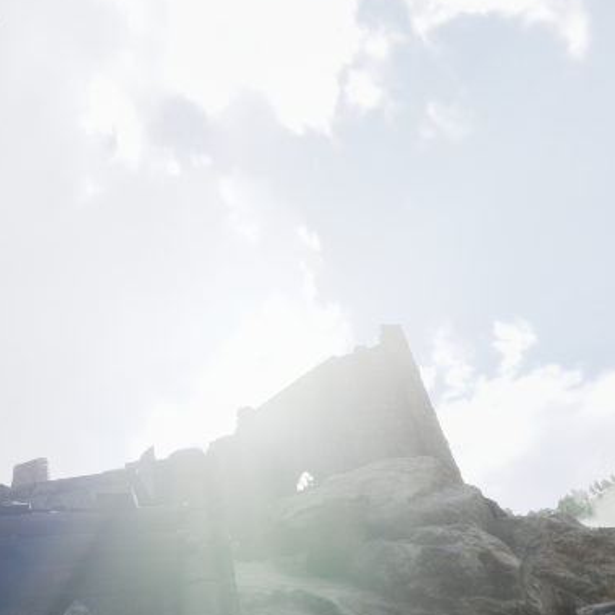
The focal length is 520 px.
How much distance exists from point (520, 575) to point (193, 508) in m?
9.52

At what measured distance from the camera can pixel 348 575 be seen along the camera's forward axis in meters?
15.3

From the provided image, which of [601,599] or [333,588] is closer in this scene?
[333,588]

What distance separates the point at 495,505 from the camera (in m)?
19.2

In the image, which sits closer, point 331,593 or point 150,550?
point 150,550

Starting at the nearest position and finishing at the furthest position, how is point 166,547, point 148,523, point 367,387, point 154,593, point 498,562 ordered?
1. point 148,523
2. point 166,547
3. point 154,593
4. point 498,562
5. point 367,387

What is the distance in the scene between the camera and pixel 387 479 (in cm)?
1968

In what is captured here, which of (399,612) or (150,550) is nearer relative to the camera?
(150,550)

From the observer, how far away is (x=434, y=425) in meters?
27.7

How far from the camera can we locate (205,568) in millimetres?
8464

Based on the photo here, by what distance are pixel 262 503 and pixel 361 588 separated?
8892 millimetres

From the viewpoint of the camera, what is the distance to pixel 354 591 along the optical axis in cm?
1380

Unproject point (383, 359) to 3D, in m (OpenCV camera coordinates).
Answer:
(4.15, 3.08, 30.09)

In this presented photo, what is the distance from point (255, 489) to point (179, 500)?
567 inches

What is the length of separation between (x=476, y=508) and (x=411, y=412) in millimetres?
10211

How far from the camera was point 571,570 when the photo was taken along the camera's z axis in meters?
15.8

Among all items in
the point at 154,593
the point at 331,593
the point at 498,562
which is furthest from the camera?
the point at 498,562

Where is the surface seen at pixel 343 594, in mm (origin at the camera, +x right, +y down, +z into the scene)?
(843, 7338, 12925)

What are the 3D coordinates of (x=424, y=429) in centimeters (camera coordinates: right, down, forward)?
(588, 642, 2737)

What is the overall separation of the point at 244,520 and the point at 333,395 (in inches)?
329

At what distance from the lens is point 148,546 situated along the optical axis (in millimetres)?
6484

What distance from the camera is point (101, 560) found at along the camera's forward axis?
6.68 m

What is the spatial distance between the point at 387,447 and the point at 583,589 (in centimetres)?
1181
